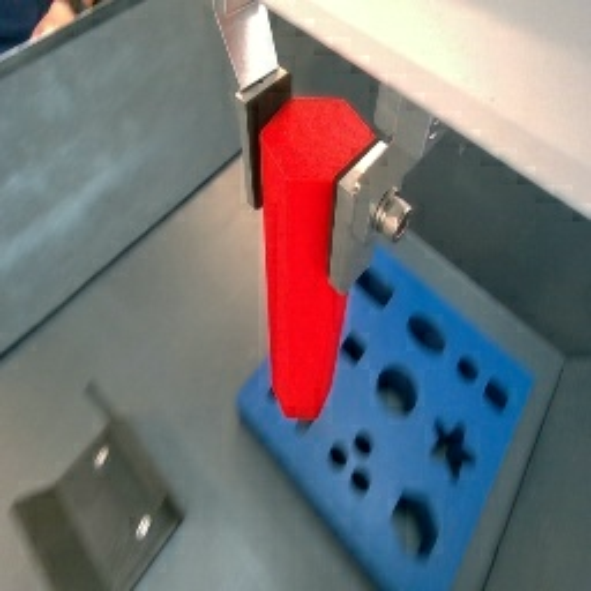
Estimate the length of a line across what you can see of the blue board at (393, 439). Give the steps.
Real size ≈ 23.8 cm
Edges: (319, 514), (490, 342)
Size in the image = √((490 - 319)² + (514 - 342)²) = 243 px
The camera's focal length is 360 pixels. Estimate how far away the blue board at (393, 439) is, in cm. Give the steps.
Distance from the camera = focal length × real size / size in the image = 360 × 23.8 / 243 = 35.3 cm
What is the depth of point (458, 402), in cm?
37.3
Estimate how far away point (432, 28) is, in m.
0.07
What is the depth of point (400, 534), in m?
0.36
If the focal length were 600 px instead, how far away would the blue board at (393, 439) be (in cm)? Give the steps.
Distance from the camera = focal length × real size / size in the image = 600 × 23.8 / 243 = 58.8 cm
